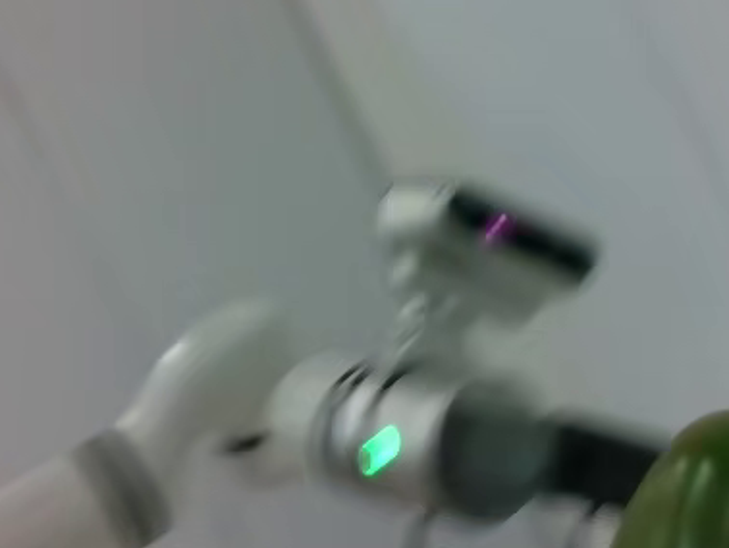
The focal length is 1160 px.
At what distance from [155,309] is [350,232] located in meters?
0.281

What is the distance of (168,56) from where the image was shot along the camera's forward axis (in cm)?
159.6

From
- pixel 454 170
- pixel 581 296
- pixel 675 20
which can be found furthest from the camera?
pixel 454 170

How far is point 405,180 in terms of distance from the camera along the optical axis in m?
1.541

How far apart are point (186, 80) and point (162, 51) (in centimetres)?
4.8

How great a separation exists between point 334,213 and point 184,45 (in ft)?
0.983

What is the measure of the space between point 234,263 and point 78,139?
261mm

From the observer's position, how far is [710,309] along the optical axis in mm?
849

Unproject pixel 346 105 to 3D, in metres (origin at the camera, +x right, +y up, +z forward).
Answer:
(-0.024, 0.230, 1.598)

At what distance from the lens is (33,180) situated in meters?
1.589

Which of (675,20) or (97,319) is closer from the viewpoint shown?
(675,20)

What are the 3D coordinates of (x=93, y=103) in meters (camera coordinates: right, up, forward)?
(-0.359, 0.227, 1.593)

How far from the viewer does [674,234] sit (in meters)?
0.847

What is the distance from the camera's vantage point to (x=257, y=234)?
1.593 meters

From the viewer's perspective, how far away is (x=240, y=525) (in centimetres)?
158.2

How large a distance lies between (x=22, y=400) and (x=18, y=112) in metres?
0.380

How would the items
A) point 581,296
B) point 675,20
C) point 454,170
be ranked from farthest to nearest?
point 454,170 → point 581,296 → point 675,20

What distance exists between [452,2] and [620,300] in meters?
0.291

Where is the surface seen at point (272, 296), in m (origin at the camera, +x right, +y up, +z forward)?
(-0.124, -0.030, 1.591)

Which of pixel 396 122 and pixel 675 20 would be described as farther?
pixel 396 122

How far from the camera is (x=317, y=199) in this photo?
1.594 meters

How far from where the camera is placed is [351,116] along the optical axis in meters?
1.598

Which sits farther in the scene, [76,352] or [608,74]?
[76,352]
